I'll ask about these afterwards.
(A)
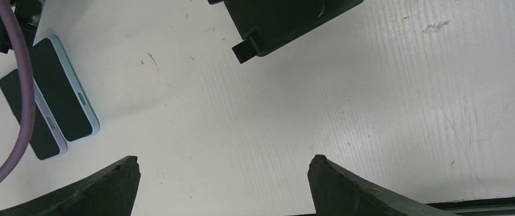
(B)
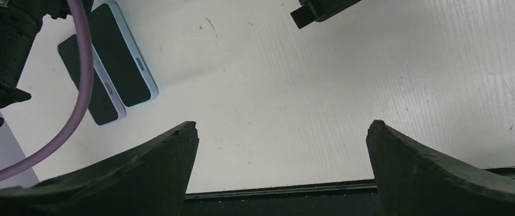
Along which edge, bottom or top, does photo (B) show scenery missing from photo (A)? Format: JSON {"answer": "bottom"}
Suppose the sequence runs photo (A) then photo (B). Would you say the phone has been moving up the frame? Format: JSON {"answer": "yes"}
